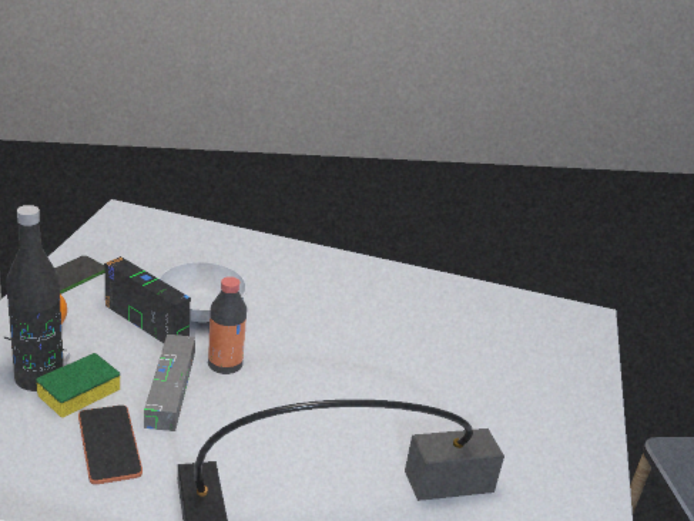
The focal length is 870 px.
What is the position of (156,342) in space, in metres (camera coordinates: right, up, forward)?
(-0.330, -0.142, 1.496)

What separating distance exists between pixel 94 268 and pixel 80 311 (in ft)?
0.441

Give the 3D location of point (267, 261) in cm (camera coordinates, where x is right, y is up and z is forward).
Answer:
(-16.3, -0.1, 177.5)

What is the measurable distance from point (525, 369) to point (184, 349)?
1.970 feet

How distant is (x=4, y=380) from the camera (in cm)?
136.2

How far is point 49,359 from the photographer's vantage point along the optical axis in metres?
1.330

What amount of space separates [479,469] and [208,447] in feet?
1.303

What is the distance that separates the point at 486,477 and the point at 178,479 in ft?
1.435

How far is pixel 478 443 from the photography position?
49.76 inches

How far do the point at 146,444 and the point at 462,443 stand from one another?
461 mm

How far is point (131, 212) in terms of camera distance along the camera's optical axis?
1.881 metres

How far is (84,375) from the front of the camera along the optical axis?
1.344m

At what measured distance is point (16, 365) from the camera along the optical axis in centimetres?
133.4

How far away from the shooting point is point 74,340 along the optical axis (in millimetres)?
1471

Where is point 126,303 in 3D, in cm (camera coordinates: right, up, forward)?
(-38.9, -7.7, 152.4)

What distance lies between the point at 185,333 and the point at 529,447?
598mm

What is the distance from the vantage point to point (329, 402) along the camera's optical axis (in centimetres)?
109.5

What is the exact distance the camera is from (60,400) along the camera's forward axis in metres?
1.288
